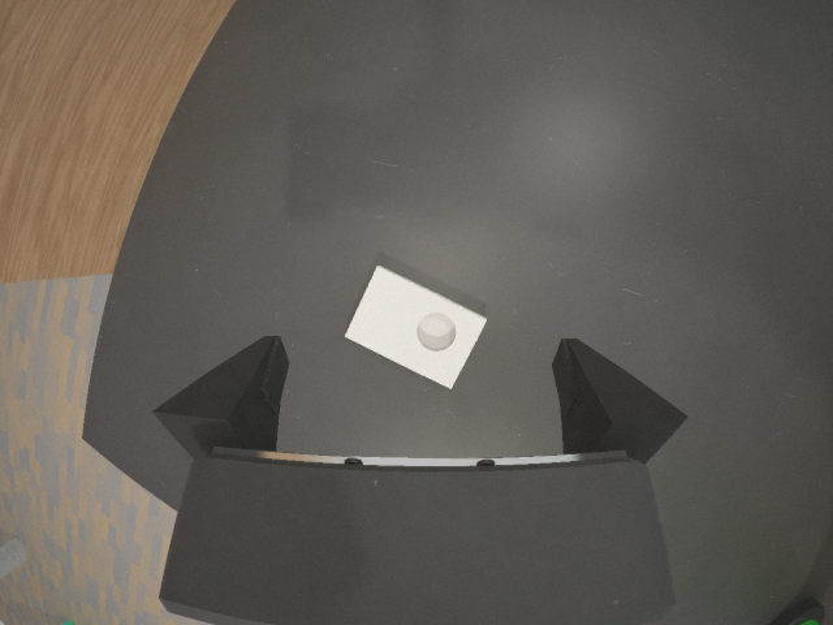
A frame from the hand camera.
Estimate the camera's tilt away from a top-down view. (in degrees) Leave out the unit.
8
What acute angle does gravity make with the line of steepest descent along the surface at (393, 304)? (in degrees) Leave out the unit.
90
